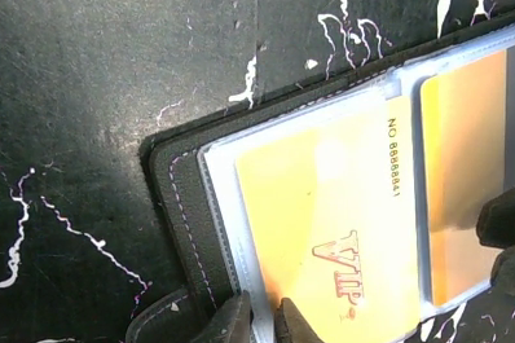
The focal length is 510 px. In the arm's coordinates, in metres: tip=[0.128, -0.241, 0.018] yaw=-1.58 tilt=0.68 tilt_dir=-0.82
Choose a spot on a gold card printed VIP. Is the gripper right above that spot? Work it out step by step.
Gold card printed VIP: at (325, 189)
Going straight down, the gripper lands at: (258, 307)
Gap right in the image ≈ 0.022 m
Gap up in the image ≈ 0.033 m
Image right, in the arm's axes = (cos(yaw), sin(yaw)) = (cos(-1.58), sin(-1.58)) = (-0.009, -1.000)
Image up, in the arm's axes = (-sin(yaw), cos(yaw)) = (1.000, -0.009)
Move = gap right × image right + gap up × image up = 0.022 × (-0.009, -1.000) + 0.033 × (1.000, -0.009) = (0.033, -0.022) m
Goal = tip + move = (0.128, -0.241) + (0.033, -0.022) = (0.161, -0.263) m
Distance to move = √(0.033² + (-0.022)²) = 0.040 m
Lined up (within 0.02 m)? 0.040 ≥ 0.02, so no
